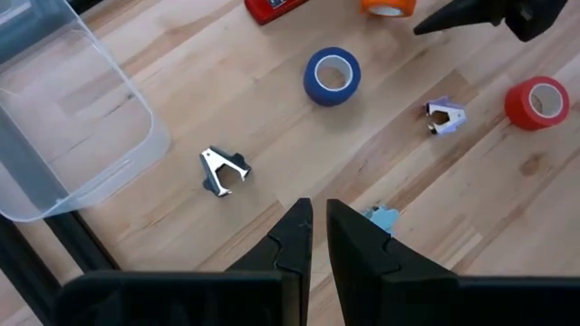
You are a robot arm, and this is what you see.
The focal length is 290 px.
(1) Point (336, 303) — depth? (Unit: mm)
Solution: Around 322 millimetres.
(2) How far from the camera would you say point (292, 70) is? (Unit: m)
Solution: It's 0.351 metres away.
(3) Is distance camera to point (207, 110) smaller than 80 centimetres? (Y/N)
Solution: Y.
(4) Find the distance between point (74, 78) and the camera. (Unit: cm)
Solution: Depth: 32.4 centimetres.
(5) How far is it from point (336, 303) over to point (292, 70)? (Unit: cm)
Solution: Just about 27.3 centimetres.
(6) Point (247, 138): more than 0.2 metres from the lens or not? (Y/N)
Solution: Y.
